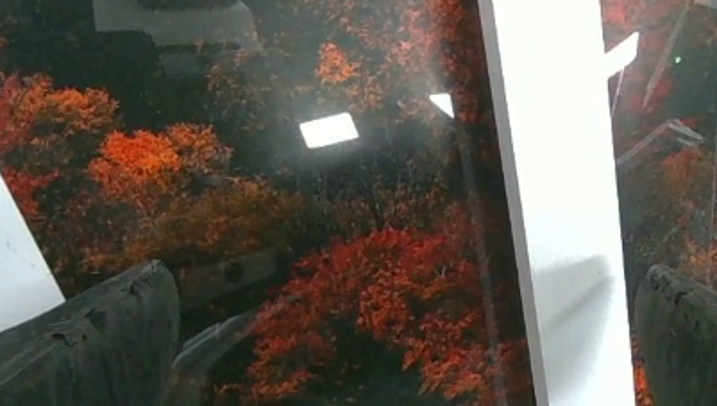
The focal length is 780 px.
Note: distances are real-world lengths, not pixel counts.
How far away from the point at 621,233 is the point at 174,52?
10.6 cm

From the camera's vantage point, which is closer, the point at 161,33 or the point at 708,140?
the point at 161,33

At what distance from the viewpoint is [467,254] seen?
168 mm

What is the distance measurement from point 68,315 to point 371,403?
0.262 feet

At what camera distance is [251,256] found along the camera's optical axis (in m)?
0.157

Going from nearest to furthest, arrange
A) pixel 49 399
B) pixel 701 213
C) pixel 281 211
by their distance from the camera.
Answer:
pixel 49 399
pixel 281 211
pixel 701 213

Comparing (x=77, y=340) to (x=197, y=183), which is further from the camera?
(x=197, y=183)

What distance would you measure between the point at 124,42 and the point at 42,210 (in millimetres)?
34

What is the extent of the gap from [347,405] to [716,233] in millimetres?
97

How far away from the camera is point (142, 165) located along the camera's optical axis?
147 millimetres

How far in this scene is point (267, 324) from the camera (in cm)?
16.3

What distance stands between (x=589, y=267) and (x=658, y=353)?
3.9 centimetres

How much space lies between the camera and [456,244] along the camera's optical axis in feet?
0.548

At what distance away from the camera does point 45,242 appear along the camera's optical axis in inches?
5.81

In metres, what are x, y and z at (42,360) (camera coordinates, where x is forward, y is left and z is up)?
(0.099, 0.039, -0.019)

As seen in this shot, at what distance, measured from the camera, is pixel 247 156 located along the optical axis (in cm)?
15.1

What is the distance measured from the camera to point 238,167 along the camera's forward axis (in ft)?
0.496

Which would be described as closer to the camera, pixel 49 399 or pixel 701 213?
pixel 49 399

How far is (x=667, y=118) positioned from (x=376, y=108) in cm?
6.8

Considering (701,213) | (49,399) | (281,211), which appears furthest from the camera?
(701,213)

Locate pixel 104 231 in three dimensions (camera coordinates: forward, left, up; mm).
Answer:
(149, 47, -5)

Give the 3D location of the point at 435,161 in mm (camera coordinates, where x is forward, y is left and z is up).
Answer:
(160, -16, 9)

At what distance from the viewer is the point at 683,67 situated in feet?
0.544
